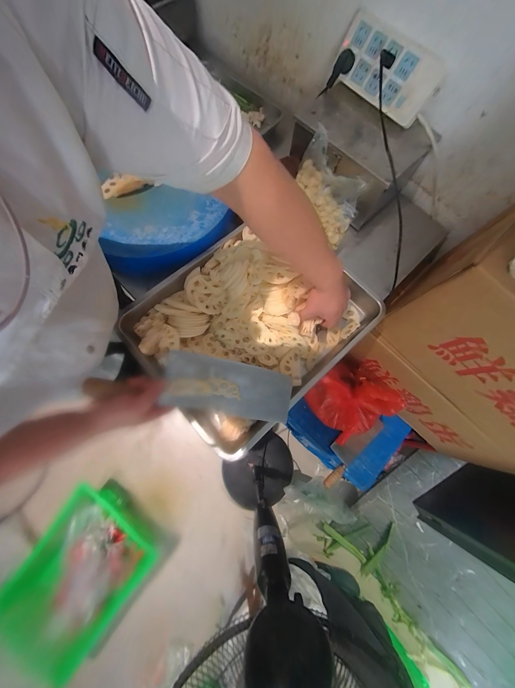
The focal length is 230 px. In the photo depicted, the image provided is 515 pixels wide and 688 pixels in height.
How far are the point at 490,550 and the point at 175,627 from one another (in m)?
1.229

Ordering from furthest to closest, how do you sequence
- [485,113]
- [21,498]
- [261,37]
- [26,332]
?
1. [21,498]
2. [261,37]
3. [485,113]
4. [26,332]

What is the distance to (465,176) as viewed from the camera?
1.844ft

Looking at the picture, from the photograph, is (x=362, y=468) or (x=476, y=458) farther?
(x=362, y=468)

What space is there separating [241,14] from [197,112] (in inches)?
38.02

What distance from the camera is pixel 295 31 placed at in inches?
25.65

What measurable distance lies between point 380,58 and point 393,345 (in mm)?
648

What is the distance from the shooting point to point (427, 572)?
3.292 ft

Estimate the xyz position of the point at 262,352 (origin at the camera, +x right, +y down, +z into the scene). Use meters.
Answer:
(0.009, 0.019, 0.519)

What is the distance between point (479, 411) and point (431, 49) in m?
0.790

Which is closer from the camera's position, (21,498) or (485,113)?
(485,113)

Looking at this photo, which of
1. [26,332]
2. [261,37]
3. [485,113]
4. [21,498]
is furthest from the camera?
[21,498]

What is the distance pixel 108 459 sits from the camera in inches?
59.69

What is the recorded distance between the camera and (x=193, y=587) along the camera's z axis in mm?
1061

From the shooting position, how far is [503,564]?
0.605m

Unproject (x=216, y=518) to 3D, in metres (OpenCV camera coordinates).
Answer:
(-0.223, 0.929, 1.228)

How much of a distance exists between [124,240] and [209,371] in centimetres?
36.2

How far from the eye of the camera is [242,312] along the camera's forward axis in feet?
1.665

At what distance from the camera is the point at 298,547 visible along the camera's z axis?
40.31 inches

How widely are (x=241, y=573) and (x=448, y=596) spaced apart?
2.871 ft

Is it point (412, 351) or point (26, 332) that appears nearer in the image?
point (26, 332)

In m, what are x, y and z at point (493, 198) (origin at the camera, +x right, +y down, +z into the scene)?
(0.553, -0.340, 0.562)

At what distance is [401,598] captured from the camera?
1007mm
